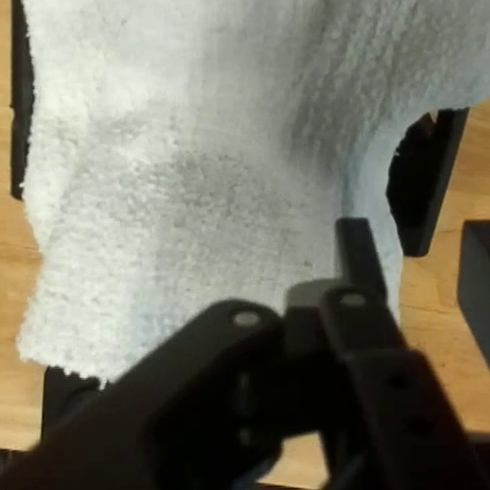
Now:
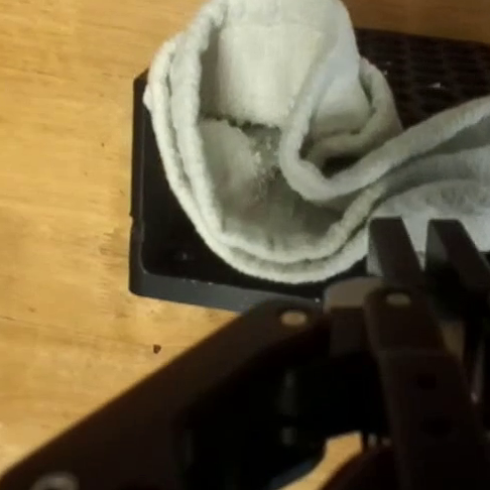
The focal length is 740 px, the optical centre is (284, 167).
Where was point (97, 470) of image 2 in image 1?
on the gripper
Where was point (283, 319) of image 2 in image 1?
on the gripper
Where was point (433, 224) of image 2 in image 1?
moved
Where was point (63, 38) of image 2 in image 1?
out of view
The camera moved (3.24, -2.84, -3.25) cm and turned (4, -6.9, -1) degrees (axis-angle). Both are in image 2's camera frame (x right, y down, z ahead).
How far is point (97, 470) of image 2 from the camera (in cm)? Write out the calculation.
Match in image 1: it moves with the camera, so can't triangulate
Estimated depth ≈ 8.7 cm
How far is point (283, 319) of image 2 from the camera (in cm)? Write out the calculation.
Match in image 1: it moves with the camera, so can't triangulate
Estimated depth ≈ 11.8 cm
